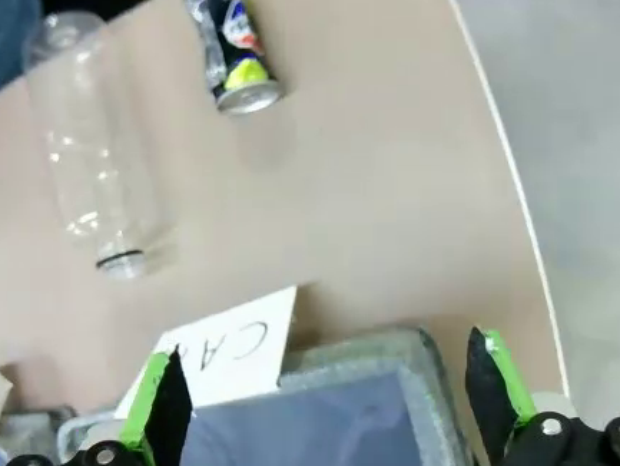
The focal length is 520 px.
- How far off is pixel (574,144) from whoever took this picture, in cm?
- 107.4 cm.
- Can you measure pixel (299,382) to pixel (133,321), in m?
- 0.174 m.
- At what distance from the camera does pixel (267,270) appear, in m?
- 0.431 m.
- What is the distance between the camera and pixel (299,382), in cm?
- 37.5 cm.
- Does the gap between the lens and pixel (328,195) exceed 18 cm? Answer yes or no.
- Yes.
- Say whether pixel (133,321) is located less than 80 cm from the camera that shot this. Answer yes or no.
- Yes.
